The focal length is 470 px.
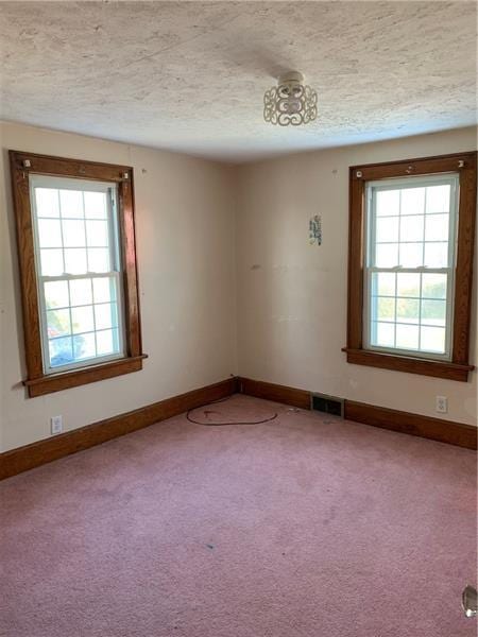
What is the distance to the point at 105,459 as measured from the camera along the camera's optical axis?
3443mm

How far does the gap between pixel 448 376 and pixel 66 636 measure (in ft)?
9.67

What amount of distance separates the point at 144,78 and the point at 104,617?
240 cm

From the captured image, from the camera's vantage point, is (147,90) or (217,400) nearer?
(147,90)

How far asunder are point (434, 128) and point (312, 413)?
2533mm

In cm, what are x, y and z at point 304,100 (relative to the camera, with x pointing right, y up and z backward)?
(31, 105, -227)

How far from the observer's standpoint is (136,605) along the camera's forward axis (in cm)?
202

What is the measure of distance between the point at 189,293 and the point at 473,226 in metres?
2.42

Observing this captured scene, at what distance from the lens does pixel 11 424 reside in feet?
10.5

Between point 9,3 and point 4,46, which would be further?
point 4,46

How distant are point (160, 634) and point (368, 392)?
2.66m

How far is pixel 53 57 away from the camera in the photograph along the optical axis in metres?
1.97

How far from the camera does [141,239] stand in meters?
3.94

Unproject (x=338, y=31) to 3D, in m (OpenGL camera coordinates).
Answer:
(0.37, 1.08, -1.77)

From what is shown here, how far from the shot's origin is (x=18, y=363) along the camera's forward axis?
10.5 ft

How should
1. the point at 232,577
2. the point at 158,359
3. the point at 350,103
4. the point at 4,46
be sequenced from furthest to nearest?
the point at 158,359
the point at 350,103
the point at 232,577
the point at 4,46

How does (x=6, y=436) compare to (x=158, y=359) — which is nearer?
(x=6, y=436)

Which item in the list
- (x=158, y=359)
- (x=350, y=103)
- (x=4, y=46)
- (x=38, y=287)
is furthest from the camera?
(x=158, y=359)

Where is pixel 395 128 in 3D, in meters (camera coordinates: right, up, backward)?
(1.10, 1.34, -3.32)

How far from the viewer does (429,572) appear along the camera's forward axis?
86.0 inches

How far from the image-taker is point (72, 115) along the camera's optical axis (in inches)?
113

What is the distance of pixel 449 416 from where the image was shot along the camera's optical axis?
359 centimetres

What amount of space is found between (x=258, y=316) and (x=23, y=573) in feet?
9.99
